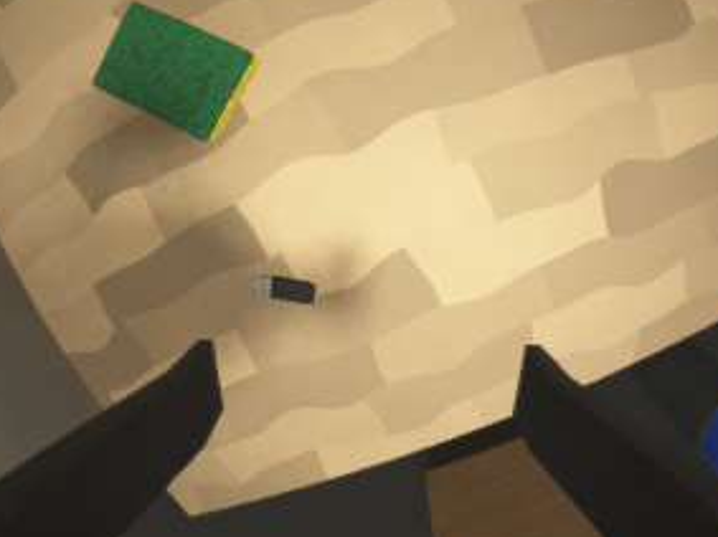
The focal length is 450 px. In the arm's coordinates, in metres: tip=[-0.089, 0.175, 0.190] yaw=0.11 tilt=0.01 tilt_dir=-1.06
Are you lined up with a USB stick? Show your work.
USB stick: at (285, 290)
Where the gripper would land: (369, 221)
Gap right in the image ~ -0.058 m
Gap up in the image ~ -0.047 m
Image right, in the arm's axes = (cos(yaw), sin(yaw)) = (cos(0.11), sin(0.11)) = (0.994, 0.110)
Image up, in the arm's axes = (-sin(yaw), cos(yaw)) = (-0.110, 0.994)
Move = gap right * image right + gap up * image up = -0.058 * (0.994, 0.110) + (-0.047) * (-0.110, 0.994) = (-0.052, -0.053) m
Target = tip + move = (-0.089, 0.175) + (-0.052, -0.053) = (-0.141, 0.122) m
Distance to move = sqrt((-0.052)**2 + (-0.053)**2) = 0.074 m
Lined up (within 0.02 m)? 0.074 >= 0.02, so no
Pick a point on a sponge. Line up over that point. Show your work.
Sponge: at (176, 72)
Where the gripper would land: (369, 221)
Gap right in the image ~ -0.120 m
Gap up in the image ~ 0.108 m
Image right, in the arm's axes = (cos(yaw), sin(yaw)) = (cos(0.11), sin(0.11)) = (0.994, 0.110)
Image up, in the arm's axes = (-sin(yaw), cos(yaw)) = (-0.110, 0.994)
Move = gap right * image right + gap up * image up = -0.120 * (0.994, 0.110) + 0.108 * (-0.110, 0.994) = (-0.131, 0.094) m
Target = tip + move = (-0.089, 0.175) + (-0.131, 0.094) = (-0.220, 0.269) m
Distance to move = sqrt((-0.131)**2 + 0.094**2) = 0.161 m
Lined up already (within 0.02 m)? 0.161 >= 0.02, so no
